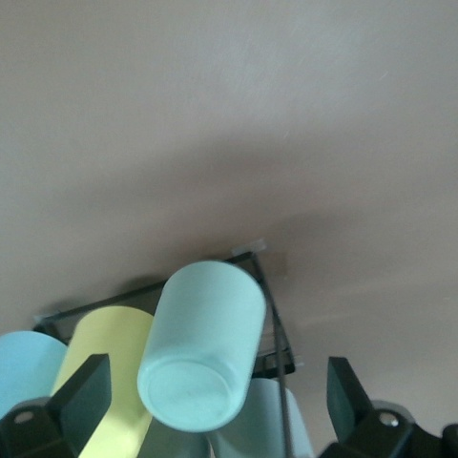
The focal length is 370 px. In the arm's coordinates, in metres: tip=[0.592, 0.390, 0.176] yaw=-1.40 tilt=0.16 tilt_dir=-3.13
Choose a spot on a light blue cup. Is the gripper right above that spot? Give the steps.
Light blue cup: at (200, 350)
Where the gripper would land: (229, 309)
Error right in the picture ≈ -0.013 m
Error up in the picture ≈ -0.009 m
Picture right, in the arm's axes = (cos(yaw), sin(yaw)) = (cos(-1.40), sin(-1.40)) = (0.170, -0.985)
Picture up, in the arm's axes = (-sin(yaw), cos(yaw)) = (0.985, 0.170)
Move = error right × picture right + error up × picture up = -0.013 × (0.170, -0.985) + (-0.009) × (0.985, 0.170) = (-0.011, 0.011) m
New position = tip + move = (0.592, 0.390) + (-0.011, 0.011) = (0.581, 0.401) m
Distance to move = √((-0.011)² + 0.011²) = 0.016 m
Lined up (within 0.02 m)? 0.016 < 0.02, so yes
